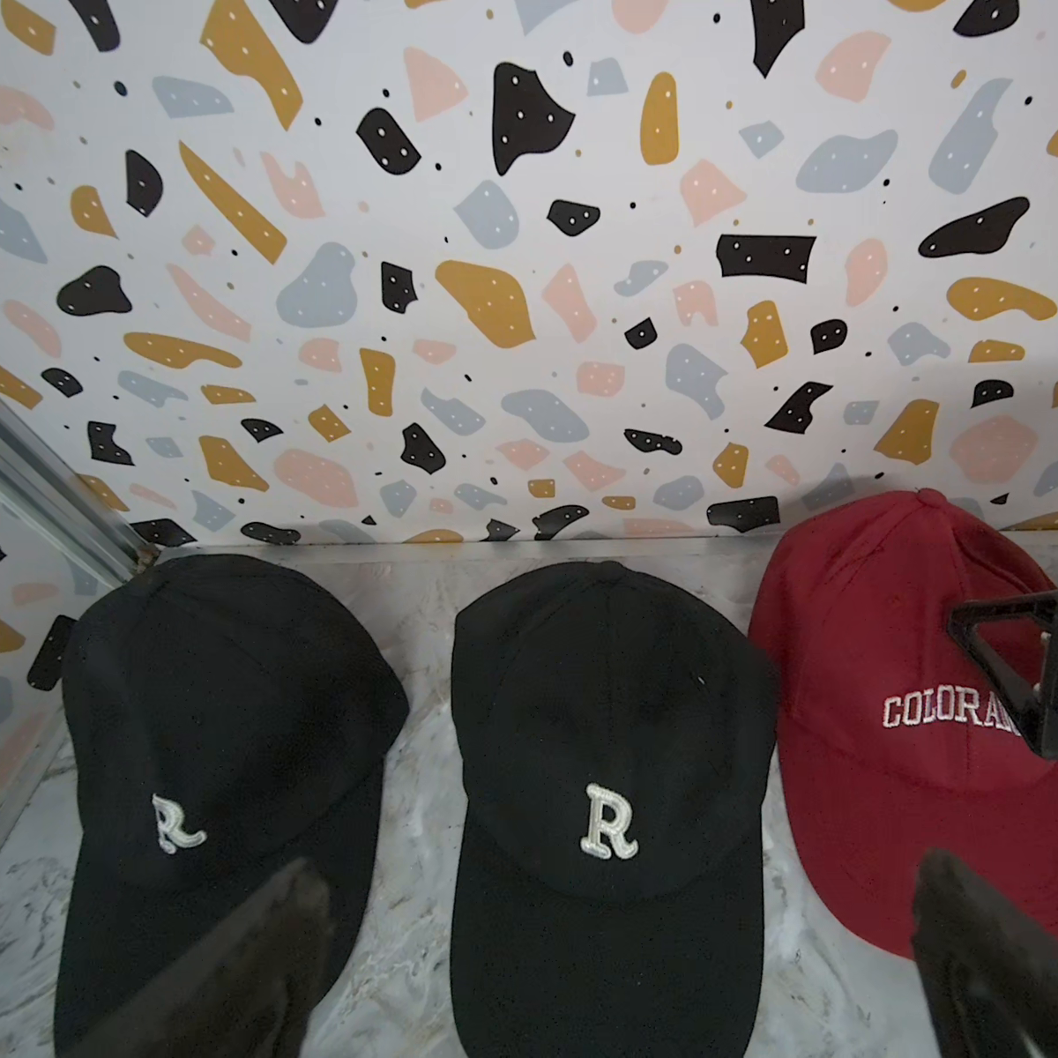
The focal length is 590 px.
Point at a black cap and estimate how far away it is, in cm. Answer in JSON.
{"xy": [604, 714], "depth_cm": 28.4}
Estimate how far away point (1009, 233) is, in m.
0.31
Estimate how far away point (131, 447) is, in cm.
43.7
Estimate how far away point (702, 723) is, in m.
0.30
